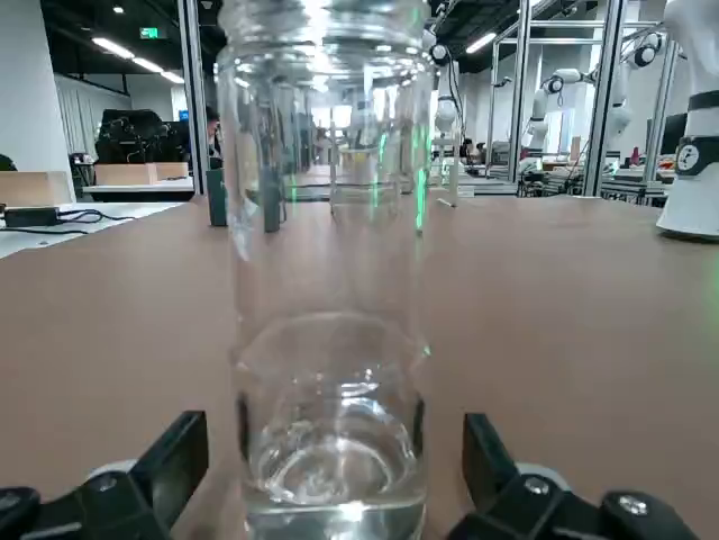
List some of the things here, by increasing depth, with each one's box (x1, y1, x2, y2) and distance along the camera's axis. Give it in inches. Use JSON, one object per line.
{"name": "clear glass bottle", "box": [219, 0, 435, 540], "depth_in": 4.0}
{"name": "black power adapter", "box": [4, 207, 62, 228], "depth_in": 34.6}
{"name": "cardboard box", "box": [0, 171, 72, 207], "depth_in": 48.0}
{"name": "cardboard box", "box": [94, 162, 189, 186], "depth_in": 82.8}

